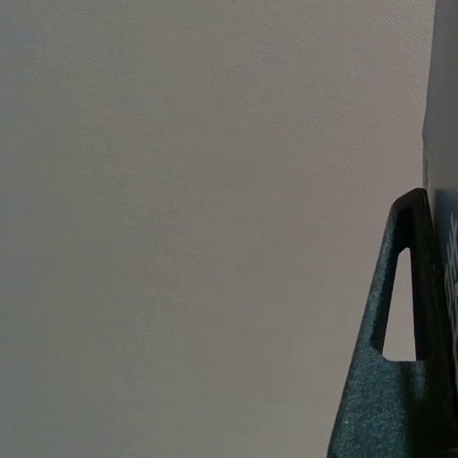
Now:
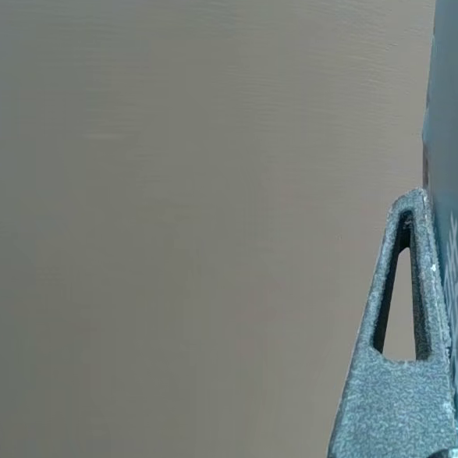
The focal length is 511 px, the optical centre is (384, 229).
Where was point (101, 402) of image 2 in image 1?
[362, 154]
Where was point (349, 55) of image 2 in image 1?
out of view
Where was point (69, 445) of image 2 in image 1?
[319, 199]
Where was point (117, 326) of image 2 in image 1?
[409, 62]
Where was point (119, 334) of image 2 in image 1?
[407, 72]
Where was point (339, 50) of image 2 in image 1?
out of view
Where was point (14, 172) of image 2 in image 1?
out of view
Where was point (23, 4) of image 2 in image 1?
out of view
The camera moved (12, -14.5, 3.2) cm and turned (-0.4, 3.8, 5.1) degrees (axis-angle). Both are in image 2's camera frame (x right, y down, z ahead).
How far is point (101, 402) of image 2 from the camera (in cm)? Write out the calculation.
Same point in image 1: (362, 154)
Lens distortion: small
With the camera's turn undone = (362, 154) rotated by (0.4, -3.8, -5.1) degrees = (321, 154)
Shift in y = 154 − 402 = -248 px
Pixels from centre = 154 − 229 = -75 px
Depth = (focal length × move down − pixels from centre × move ahead) ÷ shift = (511 × (-14.5) − (-75) × 3.2) ÷ (-248) = (-7409.5 − (-240)) ÷ (-248) = -7169.5 ÷ (-248) = 28.9 cm
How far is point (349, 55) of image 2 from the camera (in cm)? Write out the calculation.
Same point in image 1: out of view, so can't triangulate
Estimated depth ≈ 20.0 cm
